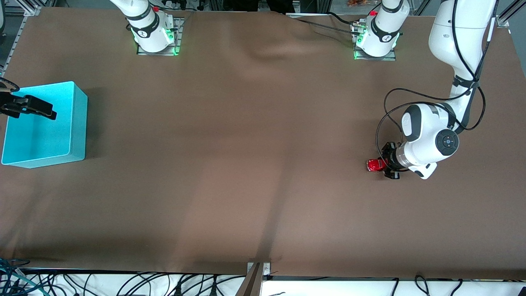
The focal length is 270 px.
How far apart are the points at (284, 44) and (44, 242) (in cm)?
125.4
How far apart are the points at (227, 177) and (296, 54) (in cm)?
65.0
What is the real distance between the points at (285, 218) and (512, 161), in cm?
96.1
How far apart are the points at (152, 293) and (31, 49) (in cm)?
125.1
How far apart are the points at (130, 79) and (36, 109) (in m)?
0.65
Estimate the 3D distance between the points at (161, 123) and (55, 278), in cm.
67.2
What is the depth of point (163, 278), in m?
0.95
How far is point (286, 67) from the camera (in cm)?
121.8
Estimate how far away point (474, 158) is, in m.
1.09
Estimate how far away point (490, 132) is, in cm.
112.9
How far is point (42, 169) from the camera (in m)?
1.08
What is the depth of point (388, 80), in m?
1.21
